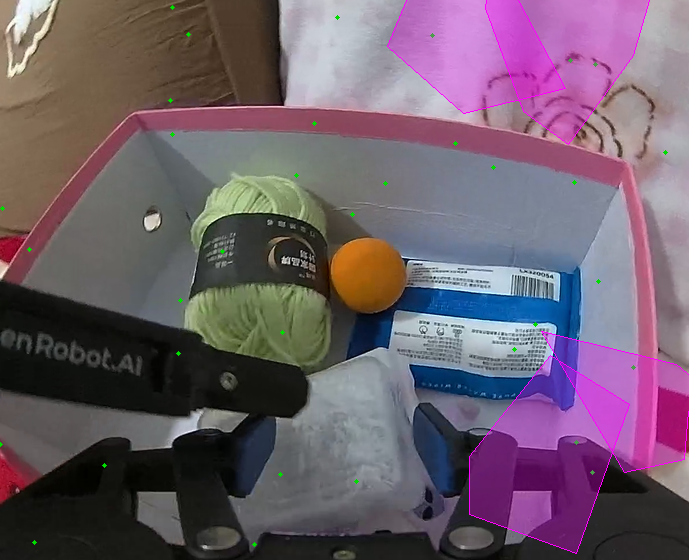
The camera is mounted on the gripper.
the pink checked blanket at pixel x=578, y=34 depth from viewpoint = 0.142 m
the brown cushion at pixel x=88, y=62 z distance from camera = 0.224 m
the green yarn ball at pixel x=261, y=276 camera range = 0.176 m
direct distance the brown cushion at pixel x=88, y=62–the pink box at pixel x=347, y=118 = 0.194 m
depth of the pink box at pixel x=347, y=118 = 0.177 m
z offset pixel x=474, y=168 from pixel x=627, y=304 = 0.051 m
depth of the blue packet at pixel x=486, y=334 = 0.191 m
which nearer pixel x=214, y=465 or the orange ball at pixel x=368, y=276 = Pixel x=214, y=465
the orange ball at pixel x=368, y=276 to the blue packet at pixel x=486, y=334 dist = 0.061 m
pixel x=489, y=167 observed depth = 0.171 m
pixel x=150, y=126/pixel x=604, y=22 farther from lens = Pixel x=150, y=126
